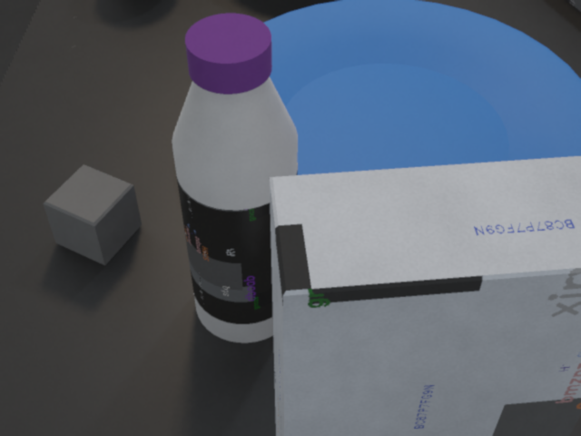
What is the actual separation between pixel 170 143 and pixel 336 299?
30.0 centimetres

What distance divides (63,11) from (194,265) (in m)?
0.295

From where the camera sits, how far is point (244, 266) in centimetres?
32.9

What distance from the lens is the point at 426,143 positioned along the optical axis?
1.503ft

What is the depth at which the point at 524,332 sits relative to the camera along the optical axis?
0.201 meters

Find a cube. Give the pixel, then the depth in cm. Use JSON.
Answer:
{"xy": [93, 213], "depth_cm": 38.3}

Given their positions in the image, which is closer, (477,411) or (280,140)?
(477,411)

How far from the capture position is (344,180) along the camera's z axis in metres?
0.203

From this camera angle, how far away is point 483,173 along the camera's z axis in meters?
0.205

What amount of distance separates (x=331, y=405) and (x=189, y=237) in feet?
0.439

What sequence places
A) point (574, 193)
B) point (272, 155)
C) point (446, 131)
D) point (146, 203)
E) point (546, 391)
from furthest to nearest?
1. point (446, 131)
2. point (146, 203)
3. point (272, 155)
4. point (546, 391)
5. point (574, 193)

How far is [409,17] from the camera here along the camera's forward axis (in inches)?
20.60

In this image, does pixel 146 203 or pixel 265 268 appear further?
pixel 146 203

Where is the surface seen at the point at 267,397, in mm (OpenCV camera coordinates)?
(-10, 80, 351)

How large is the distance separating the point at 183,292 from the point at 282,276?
0.215m

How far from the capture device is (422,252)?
0.614 ft

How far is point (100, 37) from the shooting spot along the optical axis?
1.758ft

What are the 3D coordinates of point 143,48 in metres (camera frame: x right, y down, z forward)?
(-0.098, -0.113, 0.527)
